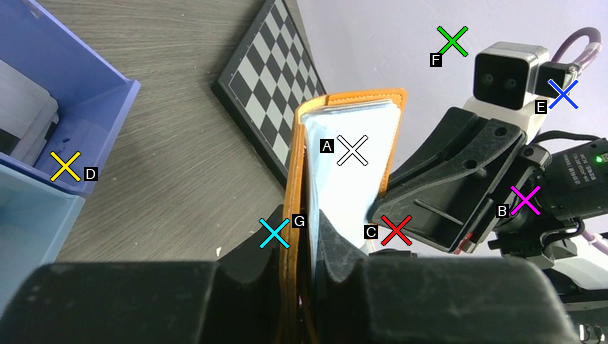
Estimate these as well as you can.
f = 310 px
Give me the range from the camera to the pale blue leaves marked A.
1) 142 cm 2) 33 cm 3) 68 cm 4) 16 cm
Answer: 4)
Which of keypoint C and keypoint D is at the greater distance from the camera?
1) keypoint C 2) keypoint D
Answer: 1)
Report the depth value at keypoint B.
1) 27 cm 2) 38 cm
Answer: 1)
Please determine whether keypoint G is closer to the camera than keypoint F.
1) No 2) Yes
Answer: 2)
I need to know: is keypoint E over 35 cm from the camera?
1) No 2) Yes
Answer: 1)
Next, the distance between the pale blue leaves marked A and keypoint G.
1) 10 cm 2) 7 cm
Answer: 2)
